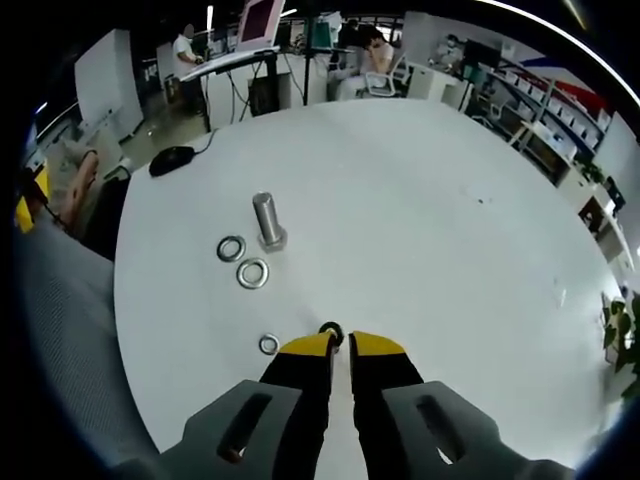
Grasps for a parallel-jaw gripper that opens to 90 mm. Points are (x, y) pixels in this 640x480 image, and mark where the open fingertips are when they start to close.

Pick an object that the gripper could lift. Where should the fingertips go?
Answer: [[247, 225], [289, 217]]

